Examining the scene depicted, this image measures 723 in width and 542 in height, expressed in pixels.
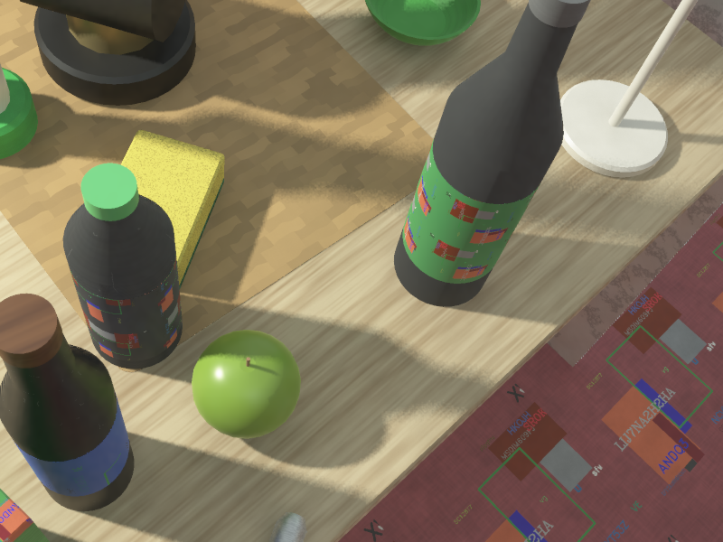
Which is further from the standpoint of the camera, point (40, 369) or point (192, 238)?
point (192, 238)

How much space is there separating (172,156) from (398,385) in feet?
0.804

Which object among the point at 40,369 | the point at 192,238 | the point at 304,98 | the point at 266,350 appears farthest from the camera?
the point at 304,98

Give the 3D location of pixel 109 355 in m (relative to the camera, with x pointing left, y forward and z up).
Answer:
(0.176, 0.625, -0.059)

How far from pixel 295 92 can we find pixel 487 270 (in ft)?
0.804

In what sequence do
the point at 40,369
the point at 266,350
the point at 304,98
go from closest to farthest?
the point at 40,369
the point at 266,350
the point at 304,98

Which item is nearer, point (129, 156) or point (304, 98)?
point (129, 156)

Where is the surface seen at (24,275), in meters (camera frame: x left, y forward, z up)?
(0.250, 0.663, -0.004)

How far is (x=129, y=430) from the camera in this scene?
0.619 m

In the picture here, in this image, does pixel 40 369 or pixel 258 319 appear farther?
pixel 258 319

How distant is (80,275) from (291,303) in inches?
7.60

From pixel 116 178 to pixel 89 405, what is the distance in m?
0.125

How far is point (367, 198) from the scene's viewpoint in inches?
28.99

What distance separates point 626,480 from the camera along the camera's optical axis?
55.64 inches

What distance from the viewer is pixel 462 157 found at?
54.4 cm

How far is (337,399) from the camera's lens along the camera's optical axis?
651 millimetres

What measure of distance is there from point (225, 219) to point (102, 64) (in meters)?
0.161

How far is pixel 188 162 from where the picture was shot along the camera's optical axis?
26.98 inches

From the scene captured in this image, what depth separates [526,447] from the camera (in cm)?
141.6

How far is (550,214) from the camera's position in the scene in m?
0.755

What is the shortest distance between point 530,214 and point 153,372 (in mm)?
335

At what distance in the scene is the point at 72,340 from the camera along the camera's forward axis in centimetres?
64.4

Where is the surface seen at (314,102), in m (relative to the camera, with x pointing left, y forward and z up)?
(0.041, 0.776, 0.146)
